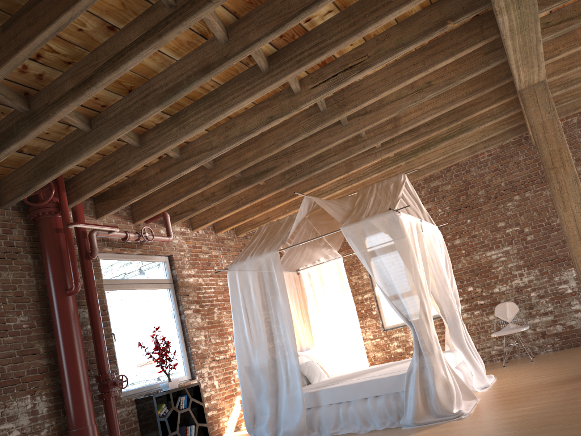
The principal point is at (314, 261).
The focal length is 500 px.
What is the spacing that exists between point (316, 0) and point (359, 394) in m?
3.70

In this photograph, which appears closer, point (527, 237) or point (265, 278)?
point (265, 278)

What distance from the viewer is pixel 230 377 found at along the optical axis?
7.60 metres

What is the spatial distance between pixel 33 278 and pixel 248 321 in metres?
2.32

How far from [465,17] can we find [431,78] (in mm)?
1293

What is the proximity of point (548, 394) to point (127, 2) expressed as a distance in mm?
4819

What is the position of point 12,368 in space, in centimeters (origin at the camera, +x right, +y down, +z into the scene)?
(-291, 103, 481)

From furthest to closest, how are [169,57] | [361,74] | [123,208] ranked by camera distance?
[123,208] > [361,74] > [169,57]

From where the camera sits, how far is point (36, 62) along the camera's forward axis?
3.70m

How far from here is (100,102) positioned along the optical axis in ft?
14.4

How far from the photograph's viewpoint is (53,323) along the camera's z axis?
515 centimetres

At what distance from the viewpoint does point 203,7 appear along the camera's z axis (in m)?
3.27

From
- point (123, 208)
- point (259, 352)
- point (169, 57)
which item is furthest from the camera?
point (123, 208)

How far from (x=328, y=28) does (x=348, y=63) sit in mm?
588

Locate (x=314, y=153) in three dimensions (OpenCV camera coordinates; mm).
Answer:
(-23, -1331, 6186)

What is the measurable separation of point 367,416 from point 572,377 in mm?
2211

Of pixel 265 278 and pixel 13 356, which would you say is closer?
pixel 13 356

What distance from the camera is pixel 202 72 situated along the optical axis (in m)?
4.01

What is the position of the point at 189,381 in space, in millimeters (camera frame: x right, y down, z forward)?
(-1715, 1635, 6828)

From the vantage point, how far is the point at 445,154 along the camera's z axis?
25.5 feet

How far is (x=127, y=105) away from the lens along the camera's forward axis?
14.4ft

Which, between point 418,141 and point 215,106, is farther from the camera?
point 418,141

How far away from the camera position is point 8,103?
389cm
